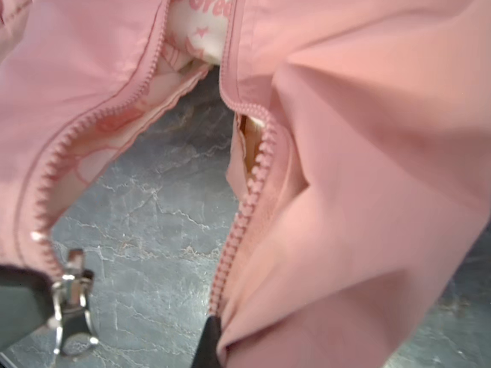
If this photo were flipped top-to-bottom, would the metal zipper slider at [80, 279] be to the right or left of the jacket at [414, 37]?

left

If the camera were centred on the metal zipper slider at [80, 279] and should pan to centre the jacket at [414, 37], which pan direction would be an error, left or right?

left

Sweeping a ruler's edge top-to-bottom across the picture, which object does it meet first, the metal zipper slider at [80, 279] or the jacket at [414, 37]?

the jacket

